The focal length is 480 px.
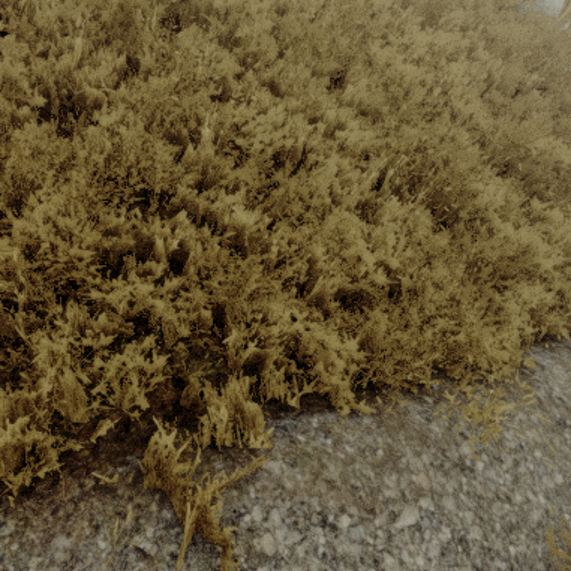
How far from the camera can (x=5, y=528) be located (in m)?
2.21

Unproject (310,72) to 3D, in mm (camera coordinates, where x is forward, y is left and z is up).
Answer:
(4551, -247, 2126)

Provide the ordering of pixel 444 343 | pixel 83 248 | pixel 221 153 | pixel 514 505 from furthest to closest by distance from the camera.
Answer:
pixel 221 153, pixel 444 343, pixel 514 505, pixel 83 248

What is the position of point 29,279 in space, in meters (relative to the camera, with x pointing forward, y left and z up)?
(2.70, 1.47, 0.05)

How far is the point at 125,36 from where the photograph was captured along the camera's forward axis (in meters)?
4.04

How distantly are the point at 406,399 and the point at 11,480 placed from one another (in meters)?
2.35

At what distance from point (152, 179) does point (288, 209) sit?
1.08m

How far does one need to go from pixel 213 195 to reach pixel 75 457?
1.99m

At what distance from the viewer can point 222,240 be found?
3717 millimetres

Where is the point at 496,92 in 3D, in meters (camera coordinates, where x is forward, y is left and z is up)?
(6.25, -2.81, 2.60)

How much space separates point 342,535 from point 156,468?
101cm

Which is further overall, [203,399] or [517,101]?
[517,101]

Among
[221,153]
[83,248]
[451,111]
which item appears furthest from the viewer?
[451,111]

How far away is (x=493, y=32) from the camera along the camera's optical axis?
6575 millimetres

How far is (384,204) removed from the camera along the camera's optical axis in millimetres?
4296

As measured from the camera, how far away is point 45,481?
8.09ft

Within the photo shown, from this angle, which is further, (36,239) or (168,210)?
(168,210)

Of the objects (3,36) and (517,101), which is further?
(517,101)

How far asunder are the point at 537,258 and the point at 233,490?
326 centimetres

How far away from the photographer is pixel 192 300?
3.07 m

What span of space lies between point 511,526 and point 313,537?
126 cm

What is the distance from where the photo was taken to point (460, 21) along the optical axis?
626 centimetres

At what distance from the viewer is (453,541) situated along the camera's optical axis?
9.29 feet
